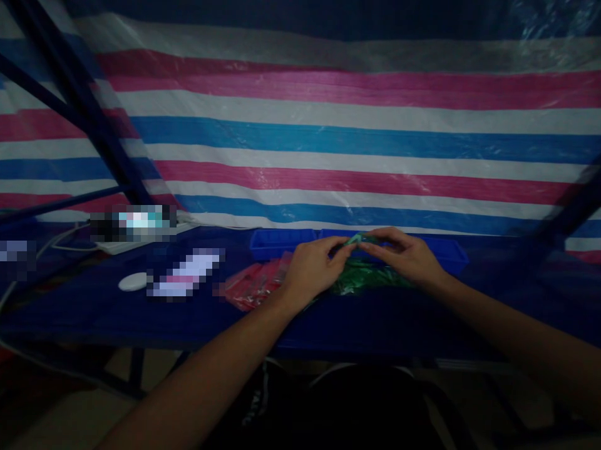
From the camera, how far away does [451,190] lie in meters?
0.537

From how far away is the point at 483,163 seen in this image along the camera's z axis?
48.6 centimetres

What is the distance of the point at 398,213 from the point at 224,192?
20.48 inches

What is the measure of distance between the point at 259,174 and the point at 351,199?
0.872 ft

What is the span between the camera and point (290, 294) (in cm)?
26.5

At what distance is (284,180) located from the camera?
0.555 meters

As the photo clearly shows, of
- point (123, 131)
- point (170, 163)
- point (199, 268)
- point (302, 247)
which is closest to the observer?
point (302, 247)

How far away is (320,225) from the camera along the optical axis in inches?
23.92

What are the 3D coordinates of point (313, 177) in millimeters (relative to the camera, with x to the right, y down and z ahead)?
(37, -170, 555)

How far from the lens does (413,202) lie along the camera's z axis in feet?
1.875

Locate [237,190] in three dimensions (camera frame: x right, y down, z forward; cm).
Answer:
(-17.8, -13.2, 59.3)

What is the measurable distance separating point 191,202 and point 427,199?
70.8 centimetres

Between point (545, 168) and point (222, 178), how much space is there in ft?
2.643

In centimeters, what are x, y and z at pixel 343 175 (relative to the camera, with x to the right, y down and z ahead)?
(11.8, -17.7, 55.2)

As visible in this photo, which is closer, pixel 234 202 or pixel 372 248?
pixel 372 248

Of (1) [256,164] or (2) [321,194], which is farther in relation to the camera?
(2) [321,194]

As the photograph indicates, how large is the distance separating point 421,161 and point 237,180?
491mm

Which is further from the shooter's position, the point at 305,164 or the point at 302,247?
the point at 305,164

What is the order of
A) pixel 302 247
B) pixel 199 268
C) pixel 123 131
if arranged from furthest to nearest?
pixel 123 131 → pixel 199 268 → pixel 302 247

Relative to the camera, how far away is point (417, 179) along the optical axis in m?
0.539

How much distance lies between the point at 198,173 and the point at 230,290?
0.454 m

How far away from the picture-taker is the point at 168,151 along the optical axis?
21.15 inches

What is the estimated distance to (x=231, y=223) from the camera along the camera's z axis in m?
0.647
